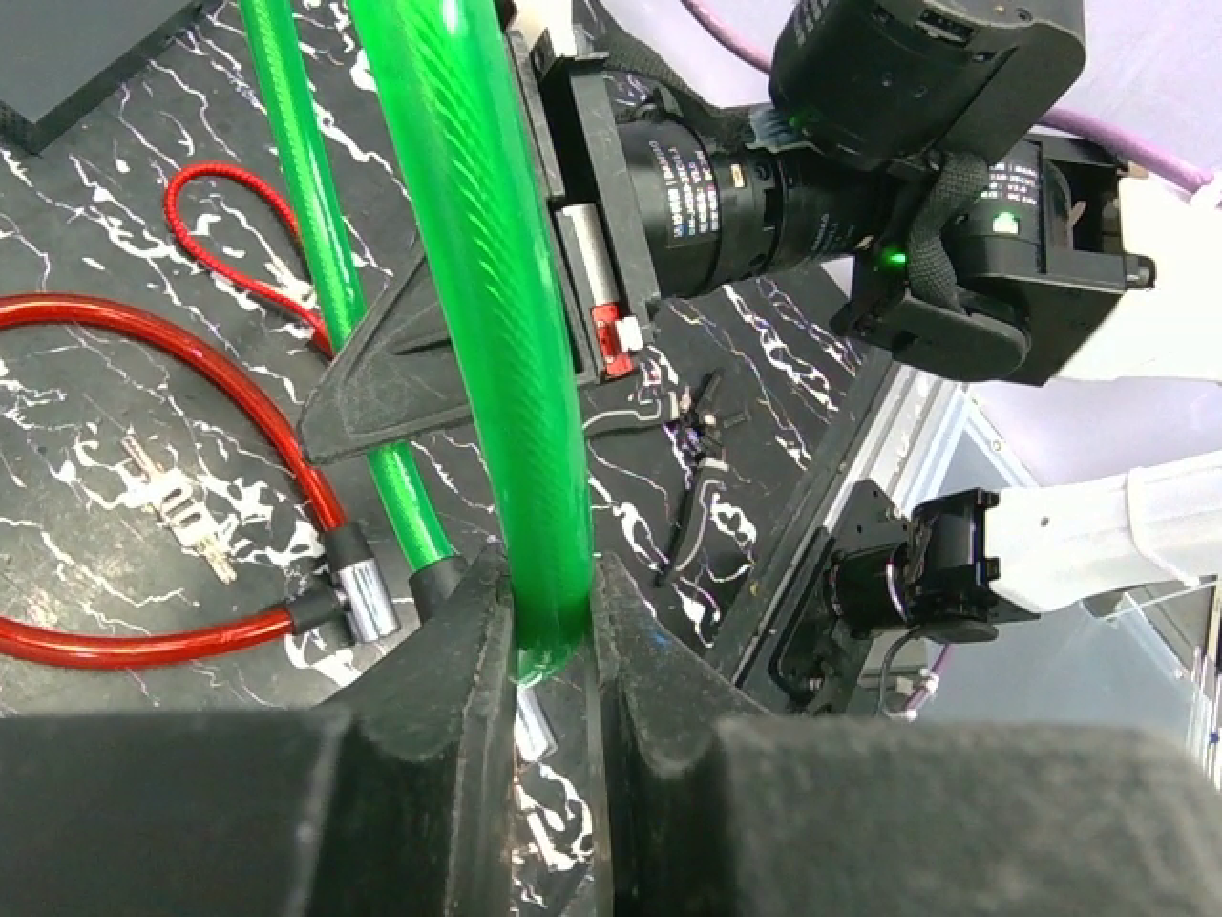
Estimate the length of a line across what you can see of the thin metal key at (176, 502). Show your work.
Physical size ~ 7.3 cm
Endpoints: (122, 445), (228, 558)
Size in pixels = sqrt((228 - 122)**2 + (558 - 445)**2) = 155 px
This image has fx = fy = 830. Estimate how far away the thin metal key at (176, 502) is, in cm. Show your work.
Distance = focal length * physical size / size in pixels = 830 * 7.3 / 155 = 39.1 cm
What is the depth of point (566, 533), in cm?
10.9
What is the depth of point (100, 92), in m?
0.426
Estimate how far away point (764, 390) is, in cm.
64.6
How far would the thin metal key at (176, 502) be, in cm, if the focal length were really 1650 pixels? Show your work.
Distance = focal length * physical size / size in pixels = 1650 * 7.3 / 155 = 77.7 cm
